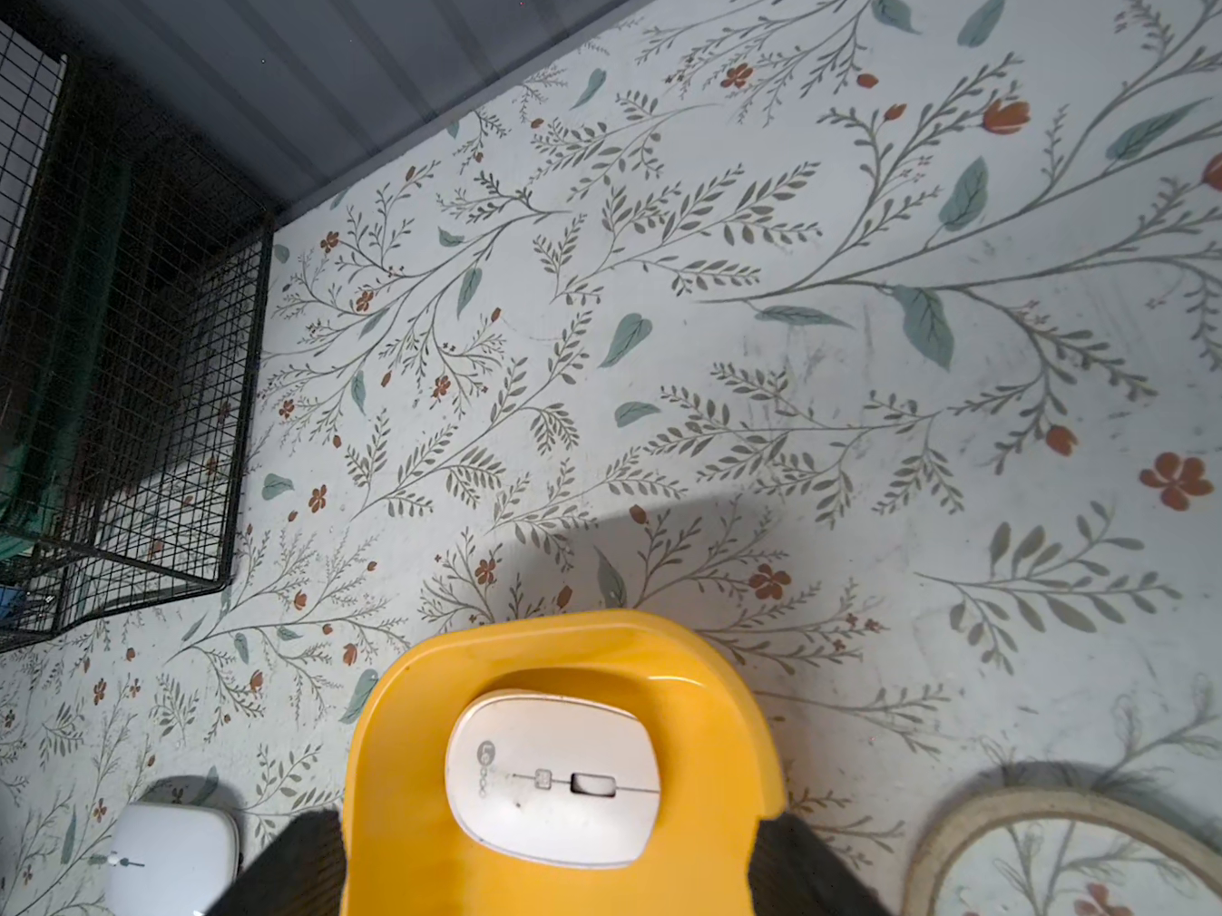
> Can u tell how long the white mouse at [552, 764] is
No need to be exact. Answer in a sentence.
The estimate for the length of the white mouse at [552, 764] is 9 cm.
